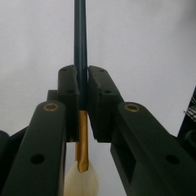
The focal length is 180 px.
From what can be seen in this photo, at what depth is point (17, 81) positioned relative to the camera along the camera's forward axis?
165mm

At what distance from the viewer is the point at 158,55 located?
9.01 inches

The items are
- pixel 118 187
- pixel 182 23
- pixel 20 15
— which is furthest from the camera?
pixel 182 23

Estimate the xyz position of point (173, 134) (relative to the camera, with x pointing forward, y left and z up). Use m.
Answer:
(0.199, -0.078, -0.038)

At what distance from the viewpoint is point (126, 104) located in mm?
84

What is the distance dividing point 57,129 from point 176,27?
0.249 meters

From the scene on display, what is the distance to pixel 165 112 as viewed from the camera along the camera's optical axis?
0.205m

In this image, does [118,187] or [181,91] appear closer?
[118,187]

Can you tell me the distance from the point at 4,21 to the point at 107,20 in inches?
4.77

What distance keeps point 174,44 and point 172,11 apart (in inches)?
2.25

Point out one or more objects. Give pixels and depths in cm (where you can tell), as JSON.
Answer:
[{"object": "gold ferrule", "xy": [83, 141], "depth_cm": 9.9}, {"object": "pale bristles", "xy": [82, 181], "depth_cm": 10.2}, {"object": "paintbrush", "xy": [80, 49]}]

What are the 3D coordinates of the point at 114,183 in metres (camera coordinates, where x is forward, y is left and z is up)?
(0.163, -0.014, -0.077)

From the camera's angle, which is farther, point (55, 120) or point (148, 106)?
point (148, 106)

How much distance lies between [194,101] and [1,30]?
1.084 feet

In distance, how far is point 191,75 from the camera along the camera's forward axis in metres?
0.235

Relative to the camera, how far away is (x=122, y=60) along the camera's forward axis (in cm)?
21.0

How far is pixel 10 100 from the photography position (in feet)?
0.514

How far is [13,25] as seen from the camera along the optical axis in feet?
0.599
